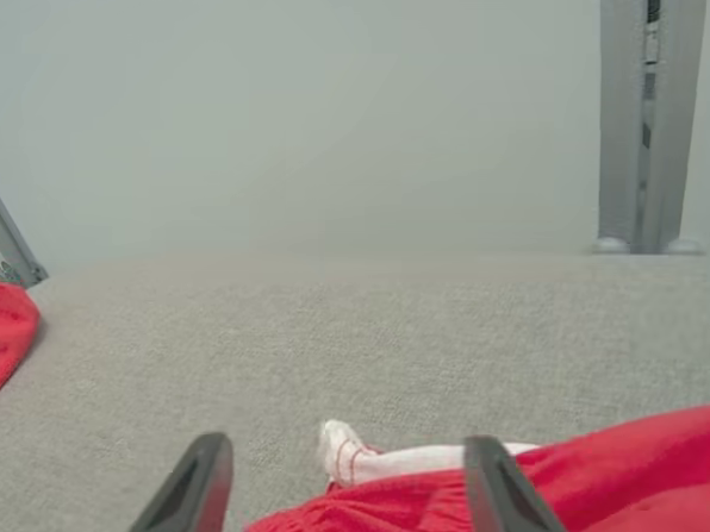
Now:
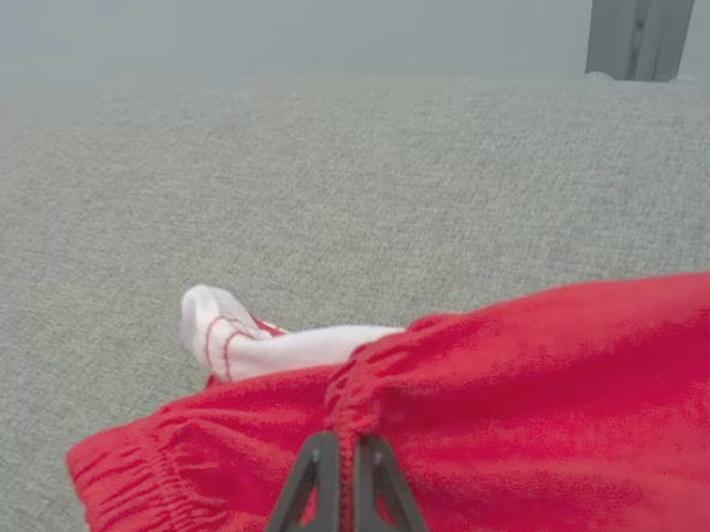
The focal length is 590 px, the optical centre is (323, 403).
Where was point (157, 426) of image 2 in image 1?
[309, 510]
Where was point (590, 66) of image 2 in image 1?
[601, 228]
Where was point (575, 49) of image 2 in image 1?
[583, 215]
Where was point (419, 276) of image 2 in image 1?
[478, 410]
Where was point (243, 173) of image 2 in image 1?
[333, 335]
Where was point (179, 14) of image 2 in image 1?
[254, 203]
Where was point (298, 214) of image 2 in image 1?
[380, 366]
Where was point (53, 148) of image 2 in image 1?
[176, 316]
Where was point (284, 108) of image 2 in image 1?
[358, 285]
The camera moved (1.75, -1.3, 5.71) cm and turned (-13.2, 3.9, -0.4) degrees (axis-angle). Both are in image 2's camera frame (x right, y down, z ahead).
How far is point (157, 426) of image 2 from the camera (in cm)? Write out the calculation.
In image 1: (309, 510)
Lens distortion: small
Corrected for the turn = (309, 510) rotated by (13.2, -3.9, 0.4) degrees = (269, 373)
Parallax in x = 269 - 157 = 112 px
Pixels from centre = 269 - 323 = -54 px
Depth = (focal length · move right - pixels from centre · move ahead) / parallax = (590 · 1.75 - (-54) · 5.71) / 112 = (1032.5 - (-308.34)) / 112 = 1340.84 / 112 = 12.0 cm
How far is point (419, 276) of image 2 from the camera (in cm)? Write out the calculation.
In image 1: (478, 410)
Lens distortion: small
Corrected for the turn = (478, 410) rotated by (13.2, -3.9, 0.4) degrees = (439, 274)
Parallax in x = 439 - 419 = 20 px
Pixels from centre = 439 - 323 = 116 px
Depth = (focal length · move right - pixels from centre · move ahead) / parallax = (590 · 1.75 - 116 · 5.71) / 20 = (1032.5 - 662.36) / 20 = 370.14 / 20 = 18.5 cm
